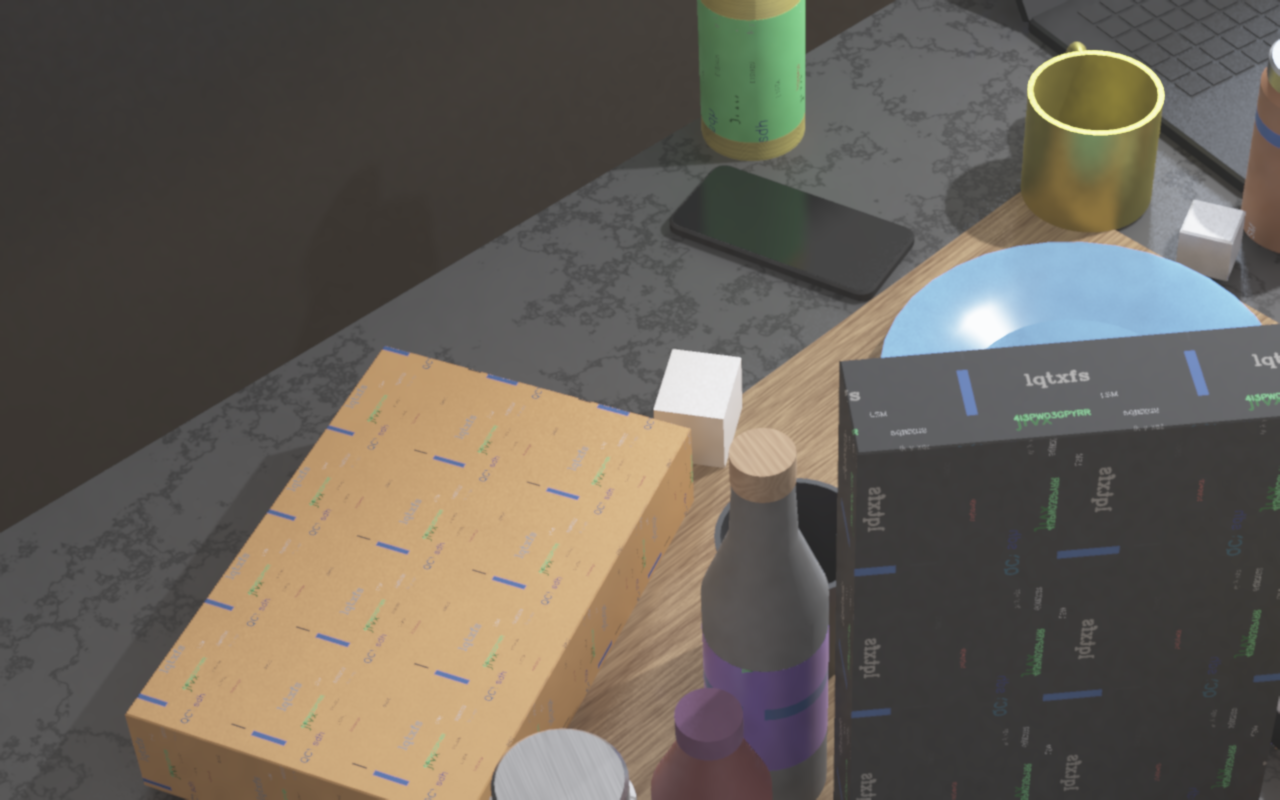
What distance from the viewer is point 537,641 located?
134.3 centimetres

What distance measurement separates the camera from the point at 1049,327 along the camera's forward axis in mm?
1568

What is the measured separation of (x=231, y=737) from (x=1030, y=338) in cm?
53.6

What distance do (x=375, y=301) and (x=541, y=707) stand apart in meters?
0.580

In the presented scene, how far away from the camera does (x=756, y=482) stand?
1182 millimetres

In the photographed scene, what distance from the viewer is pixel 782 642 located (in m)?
1.236

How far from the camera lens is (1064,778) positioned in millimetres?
1240

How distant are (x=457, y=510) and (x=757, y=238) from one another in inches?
12.60

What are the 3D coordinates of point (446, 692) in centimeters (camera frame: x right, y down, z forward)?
(-9.5, 14.4, 132.2)

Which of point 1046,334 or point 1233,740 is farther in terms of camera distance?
point 1046,334

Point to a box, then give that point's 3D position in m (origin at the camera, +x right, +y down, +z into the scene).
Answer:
(417, 594), at (-0.114, 0.099, 1.369)

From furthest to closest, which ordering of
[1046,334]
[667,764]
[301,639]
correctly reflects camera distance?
[1046,334] → [301,639] → [667,764]

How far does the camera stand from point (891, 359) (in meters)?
1.116

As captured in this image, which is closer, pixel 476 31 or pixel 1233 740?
pixel 1233 740

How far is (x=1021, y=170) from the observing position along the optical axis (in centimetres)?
168.1

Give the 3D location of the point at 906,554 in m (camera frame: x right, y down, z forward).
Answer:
(0.112, 0.065, 1.122)

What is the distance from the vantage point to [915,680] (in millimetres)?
1181

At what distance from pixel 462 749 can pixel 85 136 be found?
1.647 ft

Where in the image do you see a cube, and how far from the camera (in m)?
[1210,239], 1.578 m
